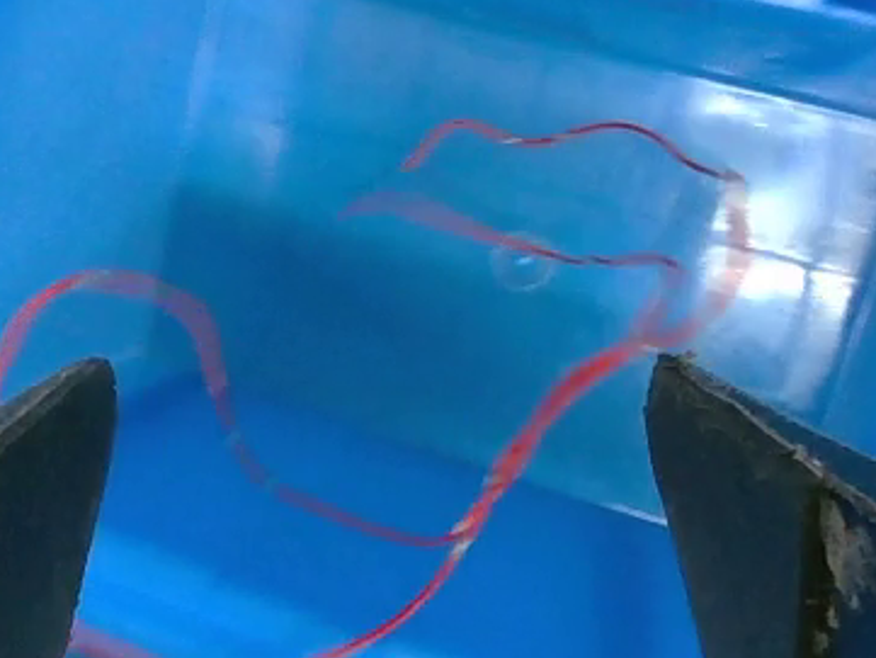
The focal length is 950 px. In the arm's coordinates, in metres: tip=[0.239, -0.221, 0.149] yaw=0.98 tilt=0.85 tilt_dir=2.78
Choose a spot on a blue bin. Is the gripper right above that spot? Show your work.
Blue bin: pixel (197, 20)
Spot straight below the gripper: (492, 303)
Offset right in the picture: about -0.084 m
Offset up in the picture: about 0.084 m
Picture right, in the arm's axes = (cos(yaw), sin(yaw)) = (cos(0.98), sin(0.98)) = (0.557, 0.830)
Picture up, in the arm's axes = (-sin(yaw), cos(yaw)) = (-0.830, 0.557)
Move = offset right * picture right + offset up * picture up = -0.084 * (0.557, 0.830) + 0.084 * (-0.830, 0.557) = (-0.117, -0.023) m
Target = tip + move = (0.239, -0.221) + (-0.117, -0.023) = (0.122, -0.244) m
Length of the move = sqrt((-0.117)^2 + (-0.023)^2) = 0.119 m
Lined up (within 0.02 m)? 0.119 >= 0.02, so no
